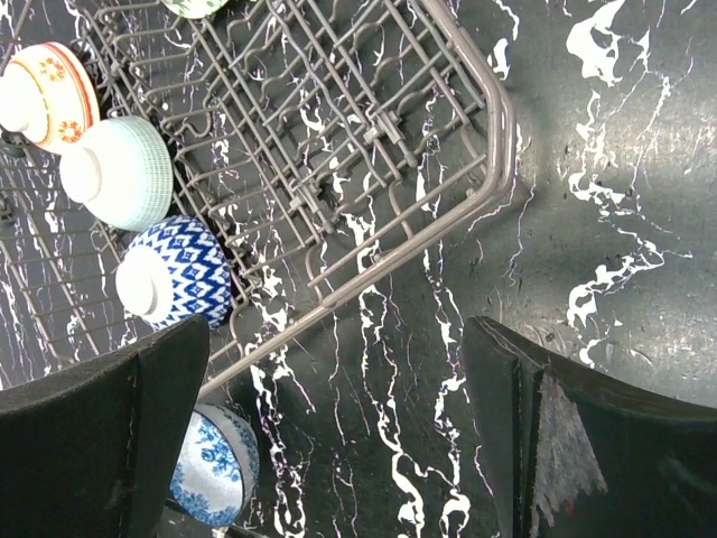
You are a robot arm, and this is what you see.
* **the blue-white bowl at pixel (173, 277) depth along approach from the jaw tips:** 0.16 m
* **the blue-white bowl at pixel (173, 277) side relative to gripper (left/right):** left
